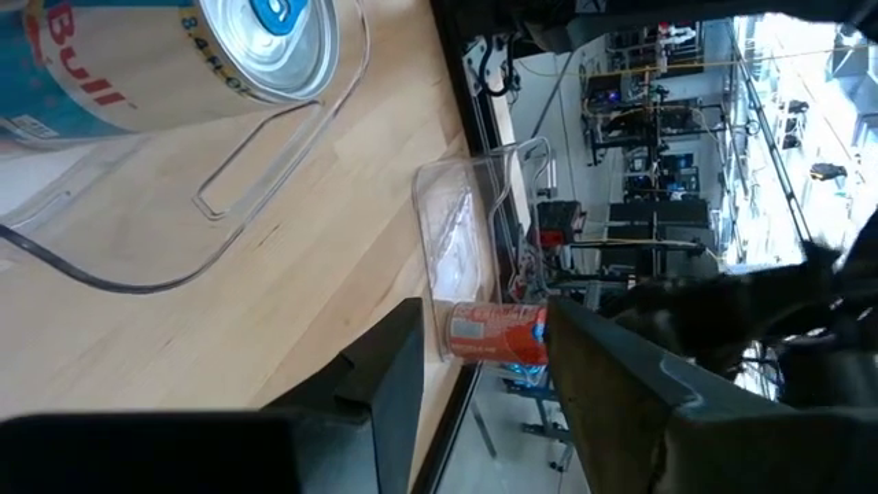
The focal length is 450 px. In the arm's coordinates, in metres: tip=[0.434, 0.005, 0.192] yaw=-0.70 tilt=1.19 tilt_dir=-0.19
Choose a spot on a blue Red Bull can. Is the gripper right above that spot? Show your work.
Blue Red Bull can: at (120, 67)
Spot straight below the gripper: (45, 310)
Offset right in the picture ≈ -0.034 m (measured parallel to the ground, though from here the point appears right of the landing spot)
Offset up in the picture ≈ 0.071 m
Picture right, in the arm's axes = (cos(yaw), sin(yaw)) = (cos(-0.70), sin(-0.70)) = (0.765, -0.644)
Picture up, in the arm's axes = (-sin(yaw), cos(yaw)) = (0.644, 0.765)
Move = offset right × picture right + offset up × picture up = -0.034 × (0.765, -0.644) + 0.071 × (0.644, 0.765) = (0.020, 0.076) m
Goal = tip + move = (0.434, 0.005) + (0.020, 0.076) = (0.454, 0.081) m
Length of the move = √(0.020² + 0.076²) = 0.079 m
Lined up (within 0.02 m)? 0.079 ≥ 0.02, so no
